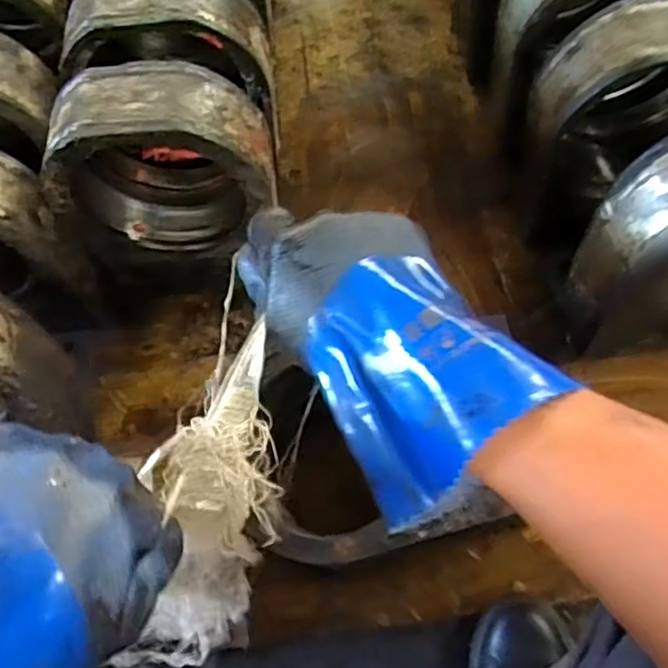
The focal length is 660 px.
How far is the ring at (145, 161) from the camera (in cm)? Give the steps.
Edges: (42, 161), (273, 161)
Real size ≈ 24.7 cm
Size in pixels = 273 - 42 = 231 px
Distance from the camera = focal length * real size / size in pixels = 660 * 24.7 / 231 = 70.6 cm
